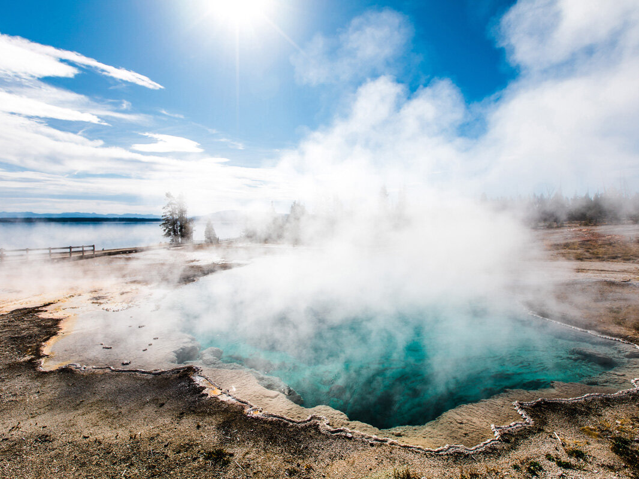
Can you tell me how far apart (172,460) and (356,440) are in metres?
2.34

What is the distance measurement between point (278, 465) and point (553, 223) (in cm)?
4352

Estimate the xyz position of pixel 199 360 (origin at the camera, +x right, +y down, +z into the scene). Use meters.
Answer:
(-2.77, 2.79, 6.27)

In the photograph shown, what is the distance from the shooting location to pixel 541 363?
6304 millimetres

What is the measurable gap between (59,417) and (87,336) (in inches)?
139

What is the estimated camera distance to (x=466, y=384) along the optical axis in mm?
5800

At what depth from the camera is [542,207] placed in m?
39.7

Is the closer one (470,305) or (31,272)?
(470,305)

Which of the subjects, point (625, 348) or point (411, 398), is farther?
point (625, 348)

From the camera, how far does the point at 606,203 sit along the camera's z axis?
38779 millimetres

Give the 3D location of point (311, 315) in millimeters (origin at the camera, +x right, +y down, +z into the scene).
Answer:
(-290, 2683, 9473)

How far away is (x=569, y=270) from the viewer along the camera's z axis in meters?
14.9

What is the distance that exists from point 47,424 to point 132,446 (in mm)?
1481

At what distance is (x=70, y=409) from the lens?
4216mm

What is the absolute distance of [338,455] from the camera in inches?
137

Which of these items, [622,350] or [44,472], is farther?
[622,350]

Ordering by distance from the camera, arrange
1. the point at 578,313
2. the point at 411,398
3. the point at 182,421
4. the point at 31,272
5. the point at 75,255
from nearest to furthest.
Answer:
1. the point at 182,421
2. the point at 411,398
3. the point at 578,313
4. the point at 31,272
5. the point at 75,255

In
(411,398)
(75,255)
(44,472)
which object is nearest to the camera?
(44,472)

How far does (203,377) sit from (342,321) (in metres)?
4.81

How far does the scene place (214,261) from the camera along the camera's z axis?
67.5 feet

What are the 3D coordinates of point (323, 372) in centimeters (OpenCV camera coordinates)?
(8, 307, 625)

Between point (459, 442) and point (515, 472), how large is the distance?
0.76 m

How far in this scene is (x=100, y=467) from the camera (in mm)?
3188
